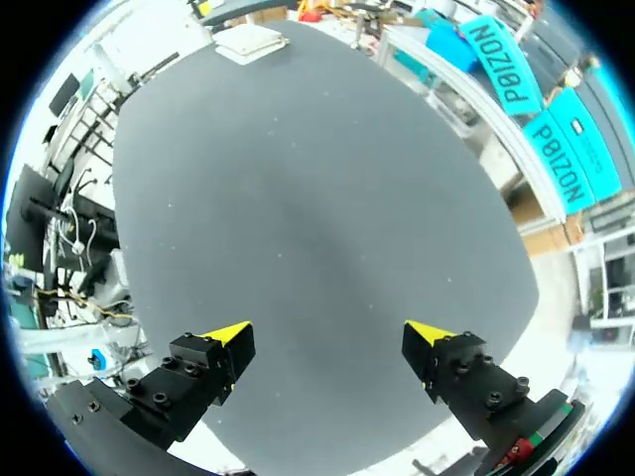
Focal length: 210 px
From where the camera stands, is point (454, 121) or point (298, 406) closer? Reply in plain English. Point (298, 406), it seems.
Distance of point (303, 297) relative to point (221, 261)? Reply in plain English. Just about 0.120 m.
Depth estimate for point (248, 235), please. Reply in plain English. The depth is 0.266 m.
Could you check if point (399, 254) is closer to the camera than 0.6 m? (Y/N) Y
